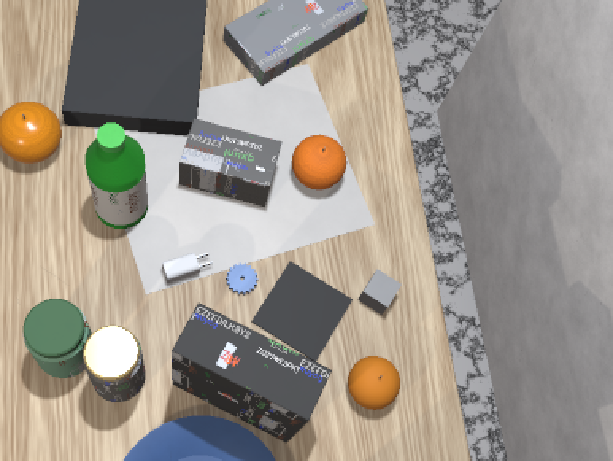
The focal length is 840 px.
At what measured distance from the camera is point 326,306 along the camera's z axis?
107.8cm

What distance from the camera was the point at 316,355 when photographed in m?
1.054

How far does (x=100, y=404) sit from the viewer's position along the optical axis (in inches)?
39.37

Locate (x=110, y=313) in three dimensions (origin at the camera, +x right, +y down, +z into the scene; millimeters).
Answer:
(-242, 102, 1039)

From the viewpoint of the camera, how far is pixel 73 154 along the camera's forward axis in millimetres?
1106

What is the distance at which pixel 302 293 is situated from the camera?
3.543 ft

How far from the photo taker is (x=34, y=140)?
1.036 metres

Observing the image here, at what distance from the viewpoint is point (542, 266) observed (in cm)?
144.6

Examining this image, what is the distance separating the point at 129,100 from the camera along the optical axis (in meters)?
1.100

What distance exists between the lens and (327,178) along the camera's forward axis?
3.577 ft

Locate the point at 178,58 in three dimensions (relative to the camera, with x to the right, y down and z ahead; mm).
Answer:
(-173, -234, 1133)

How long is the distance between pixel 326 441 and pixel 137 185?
38.0 cm

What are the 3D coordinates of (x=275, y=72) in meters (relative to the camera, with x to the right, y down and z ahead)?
(-0.044, -0.222, 1.173)
